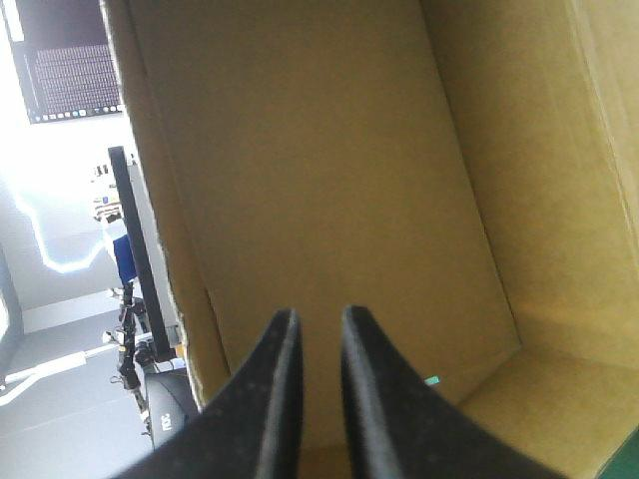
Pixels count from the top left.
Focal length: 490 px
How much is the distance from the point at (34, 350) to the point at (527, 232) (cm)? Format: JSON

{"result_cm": 522.3}

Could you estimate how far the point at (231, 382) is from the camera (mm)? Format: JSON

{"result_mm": 84}

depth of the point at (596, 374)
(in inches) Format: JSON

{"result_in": 10.0}

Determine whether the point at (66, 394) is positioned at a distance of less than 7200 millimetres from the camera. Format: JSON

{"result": true}

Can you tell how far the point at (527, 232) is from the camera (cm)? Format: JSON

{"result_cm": 27.6}

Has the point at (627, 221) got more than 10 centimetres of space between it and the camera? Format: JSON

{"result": true}

